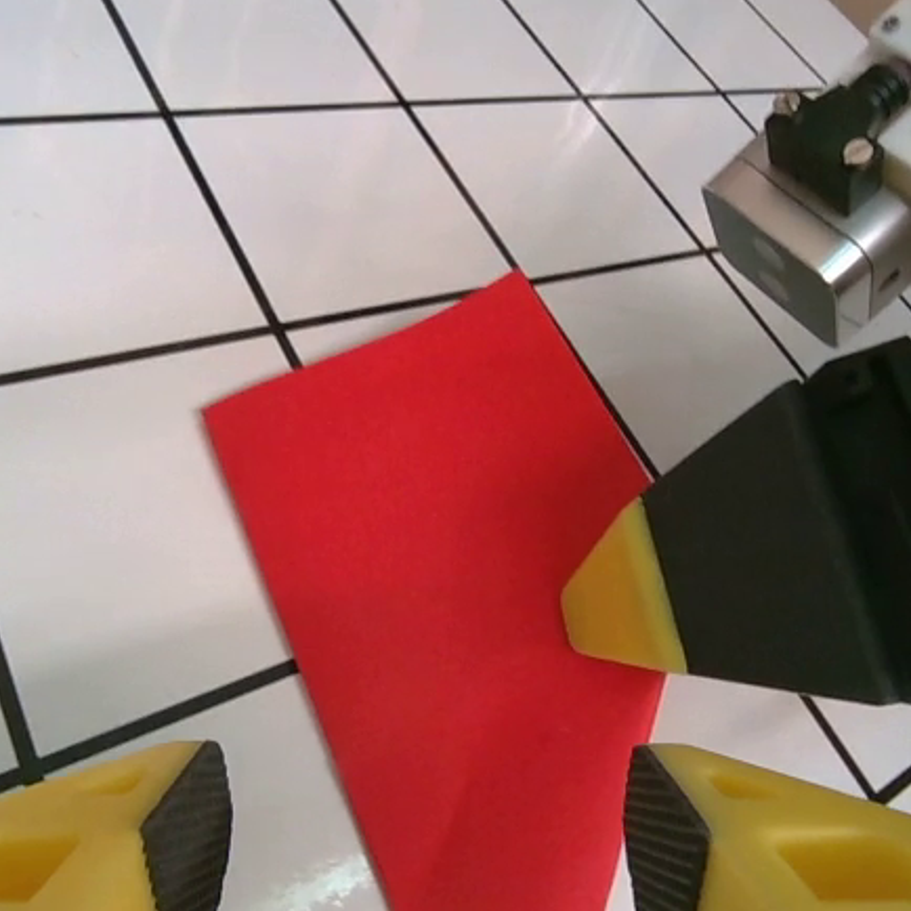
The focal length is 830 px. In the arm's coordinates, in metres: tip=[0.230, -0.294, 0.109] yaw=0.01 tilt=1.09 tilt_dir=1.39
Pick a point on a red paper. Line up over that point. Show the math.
Red paper: pixel (427, 479)
Where the gripper would land: (261, 900)
Error right in the image ~ 0.035 m
Error up in the image ~ 0.112 m
Image right, in the arm's axes = (cos(yaw), sin(yaw)) = (cos(0.01), sin(0.01)) = (1.000, 0.010)
Image up, in the arm's axes = (-sin(yaw), cos(yaw)) = (-0.010, 1.000)
Move = error right * image right + error up * image up = 0.035 * (1.000, 0.010) + 0.112 * (-0.010, 1.000) = (0.034, 0.112) m
Target = tip + move = (0.230, -0.294) + (0.034, 0.112) = (0.264, -0.182) m
Distance to move = sqrt(0.034**2 + 0.112**2) = 0.117 m
Lined up to begin with (within 0.02 m)? 0.117 >= 0.02, so no
